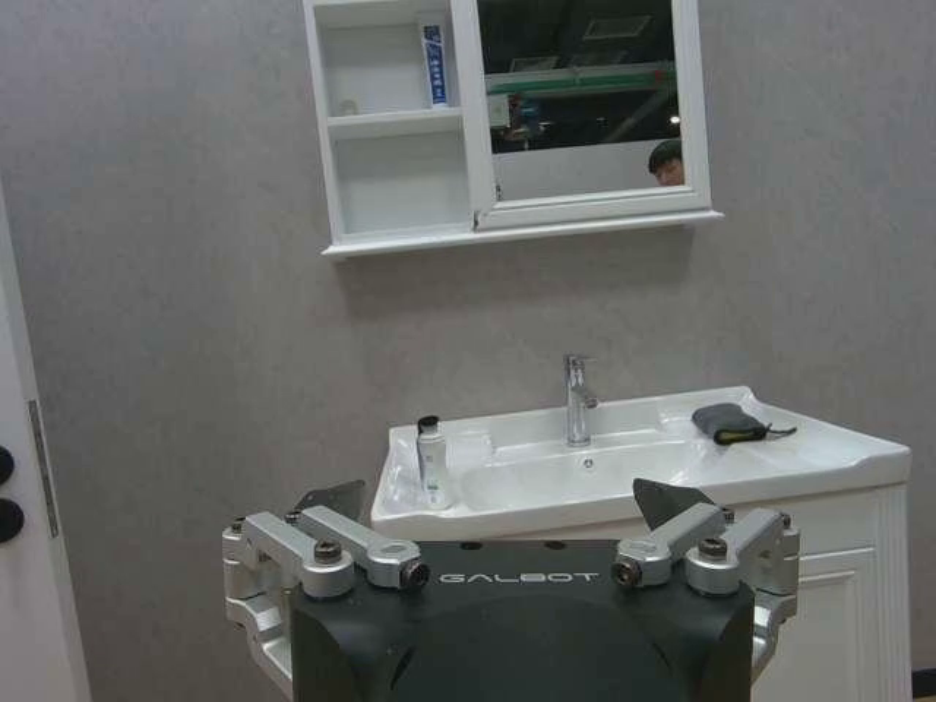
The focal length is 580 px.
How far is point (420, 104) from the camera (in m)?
1.114
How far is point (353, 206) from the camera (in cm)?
113.1
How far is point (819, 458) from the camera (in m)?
0.885
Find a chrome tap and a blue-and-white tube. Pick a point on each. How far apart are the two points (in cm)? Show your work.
Chrome tap: pixel (578, 397), depth: about 113.4 cm
Blue-and-white tube: pixel (432, 63), depth: about 109.2 cm
Difference in the image plane: about 69.8 cm
Depth difference = 113.4 - 109.2 = 4.2 cm
Total distance = sqrt(difference in the image plane^2 + depth difference^2) = sqrt(69.8^2 + 4.2^2) = 69.9 cm
